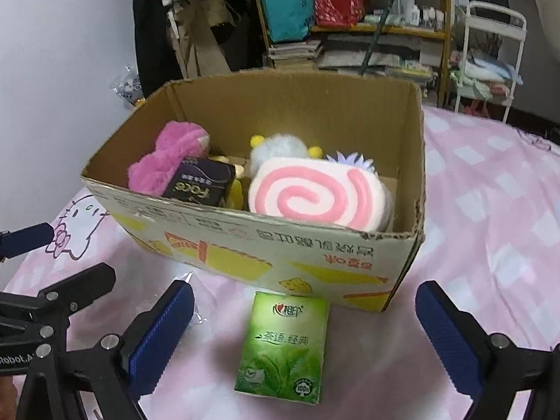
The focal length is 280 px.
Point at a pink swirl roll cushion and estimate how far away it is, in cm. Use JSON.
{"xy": [311, 199], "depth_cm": 14.3}
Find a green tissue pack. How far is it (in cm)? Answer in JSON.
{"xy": [284, 351], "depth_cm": 15.6}
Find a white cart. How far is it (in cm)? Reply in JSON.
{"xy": [489, 57], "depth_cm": 69.6}
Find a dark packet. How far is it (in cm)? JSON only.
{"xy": [200, 188], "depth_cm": 19.4}
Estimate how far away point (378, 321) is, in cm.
18.5
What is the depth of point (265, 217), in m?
0.121
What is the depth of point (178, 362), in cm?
17.5
